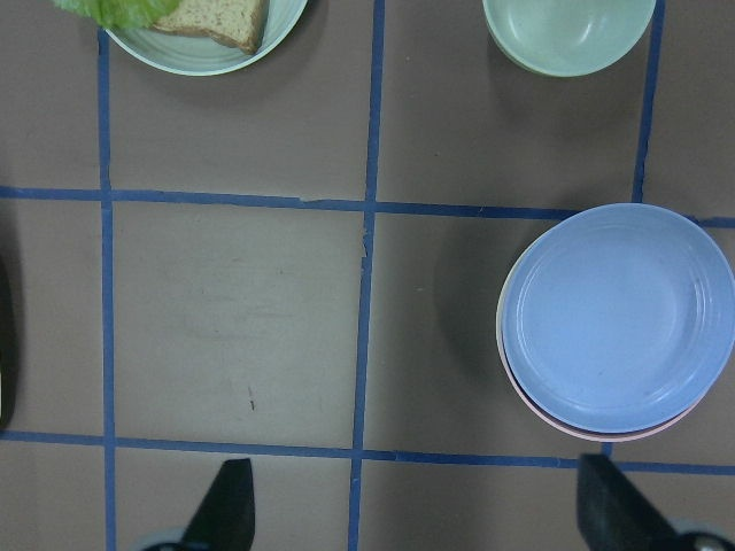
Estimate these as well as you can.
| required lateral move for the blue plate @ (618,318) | Right. |
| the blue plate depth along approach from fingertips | 33.4 cm. |
